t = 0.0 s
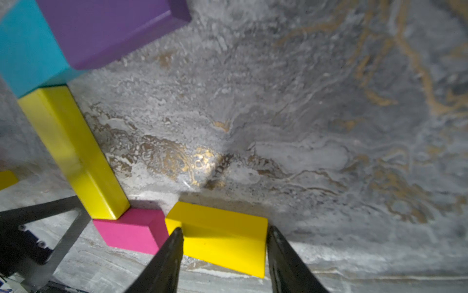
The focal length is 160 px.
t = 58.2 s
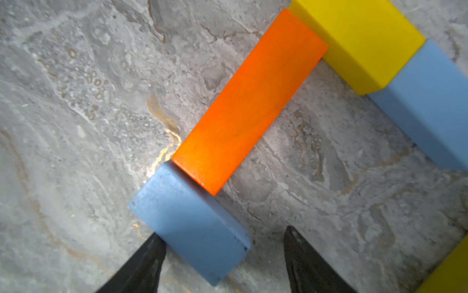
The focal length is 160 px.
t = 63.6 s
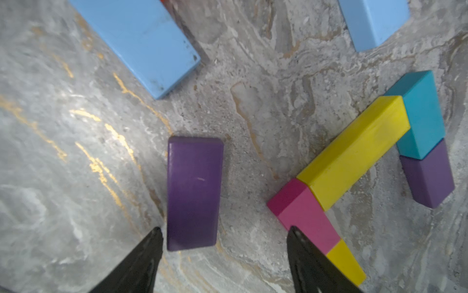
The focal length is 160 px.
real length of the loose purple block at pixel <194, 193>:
2.5 inches.
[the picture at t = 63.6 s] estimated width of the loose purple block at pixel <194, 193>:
1.2 inches.
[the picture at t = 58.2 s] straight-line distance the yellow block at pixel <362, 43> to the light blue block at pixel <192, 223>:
4.6 inches.
